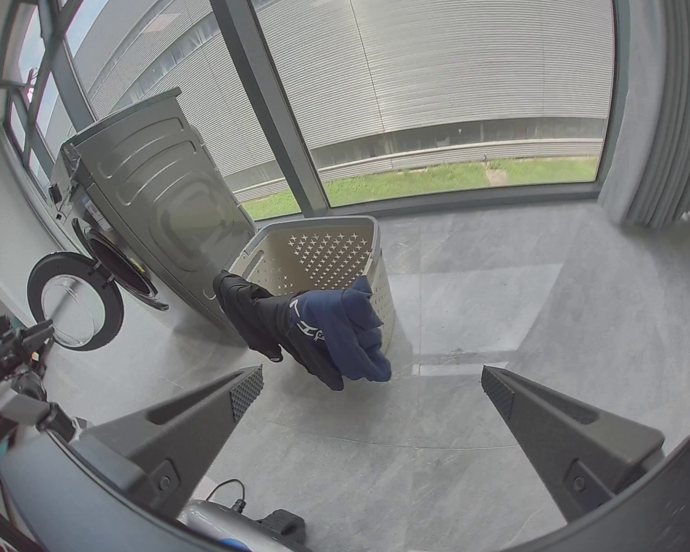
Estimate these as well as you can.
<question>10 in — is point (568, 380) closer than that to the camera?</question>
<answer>No.</answer>
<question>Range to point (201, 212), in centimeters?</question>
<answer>66.5 cm.</answer>
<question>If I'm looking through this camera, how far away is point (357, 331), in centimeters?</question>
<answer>43.0 cm.</answer>
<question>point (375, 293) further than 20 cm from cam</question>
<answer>Yes.</answer>
